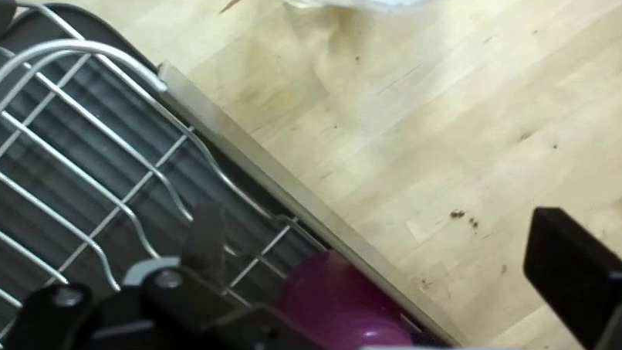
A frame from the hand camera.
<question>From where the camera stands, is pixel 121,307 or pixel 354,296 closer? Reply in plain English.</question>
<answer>Pixel 121,307, it seems.</answer>
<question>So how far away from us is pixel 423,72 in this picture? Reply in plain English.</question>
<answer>16.1 inches.</answer>
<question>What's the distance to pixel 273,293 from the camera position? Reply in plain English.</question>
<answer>Close to 15.2 inches.</answer>
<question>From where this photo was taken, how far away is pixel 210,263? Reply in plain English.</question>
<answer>4.9 inches, roughly.</answer>
